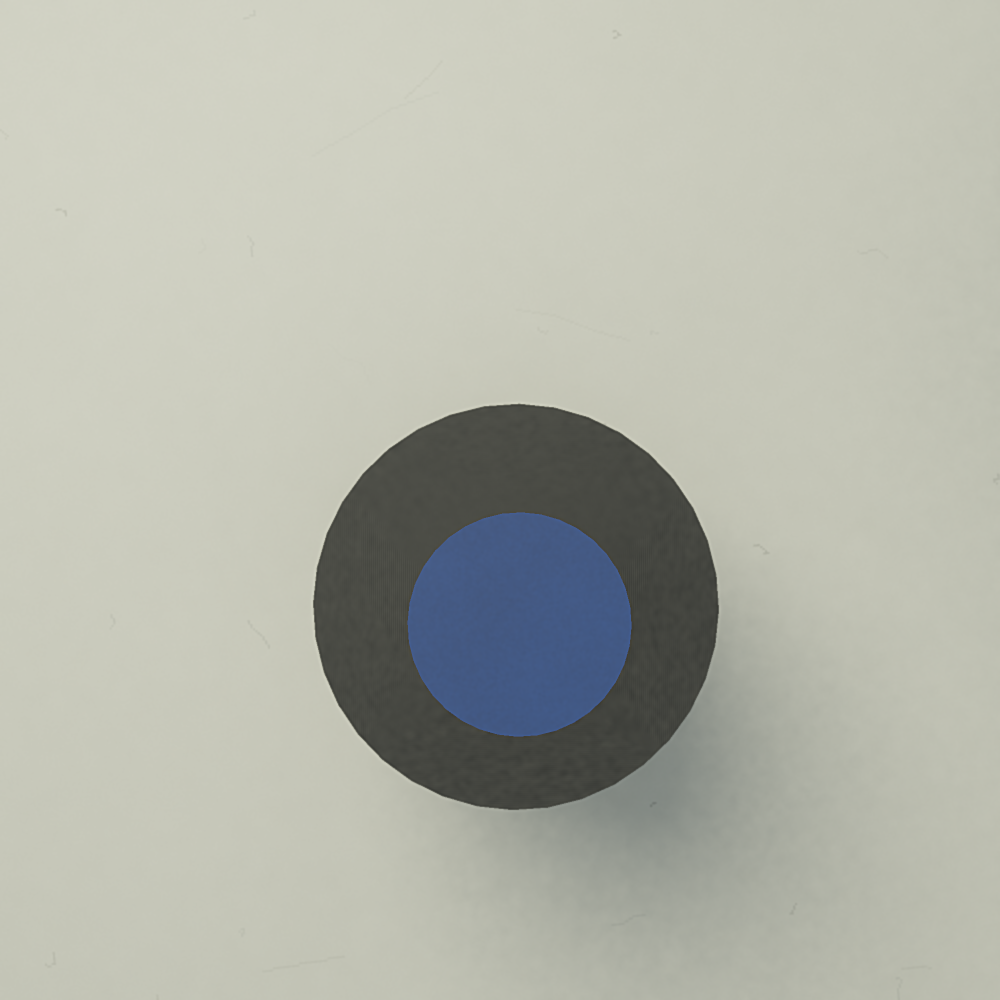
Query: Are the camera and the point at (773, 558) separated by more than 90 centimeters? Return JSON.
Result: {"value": false}
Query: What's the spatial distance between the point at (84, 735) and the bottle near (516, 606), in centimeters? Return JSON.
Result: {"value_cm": 21.0}
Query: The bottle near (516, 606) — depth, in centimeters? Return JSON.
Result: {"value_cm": 23.5}
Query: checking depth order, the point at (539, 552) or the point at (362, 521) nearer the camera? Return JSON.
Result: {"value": "point at (539, 552)"}
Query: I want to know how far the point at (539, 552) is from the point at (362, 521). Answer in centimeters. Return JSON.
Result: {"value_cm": 5.4}
